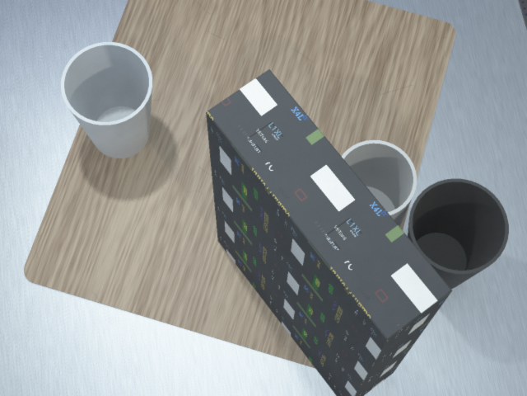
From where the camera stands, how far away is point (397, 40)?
3.544ft

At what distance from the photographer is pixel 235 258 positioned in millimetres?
983

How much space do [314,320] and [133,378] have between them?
214mm

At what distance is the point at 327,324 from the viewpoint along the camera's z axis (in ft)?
2.642

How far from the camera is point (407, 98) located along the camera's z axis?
1059 mm

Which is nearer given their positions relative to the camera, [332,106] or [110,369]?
[110,369]

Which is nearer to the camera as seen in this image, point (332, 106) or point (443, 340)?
point (443, 340)

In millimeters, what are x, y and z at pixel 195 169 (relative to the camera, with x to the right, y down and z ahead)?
(-65, -27, 1031)

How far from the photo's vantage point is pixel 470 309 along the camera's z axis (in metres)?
0.991

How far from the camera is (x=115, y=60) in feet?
3.197

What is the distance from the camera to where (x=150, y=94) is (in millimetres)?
937

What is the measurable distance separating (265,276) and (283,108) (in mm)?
221

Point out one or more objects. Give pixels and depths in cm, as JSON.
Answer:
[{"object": "cup", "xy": [458, 228], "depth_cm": 99.0}]

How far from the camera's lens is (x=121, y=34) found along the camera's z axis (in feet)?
3.538

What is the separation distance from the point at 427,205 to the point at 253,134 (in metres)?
0.274

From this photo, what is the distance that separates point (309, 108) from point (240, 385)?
28.0 centimetres

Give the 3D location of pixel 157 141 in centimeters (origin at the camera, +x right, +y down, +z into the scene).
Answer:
(-10.3, -5.5, 104.0)
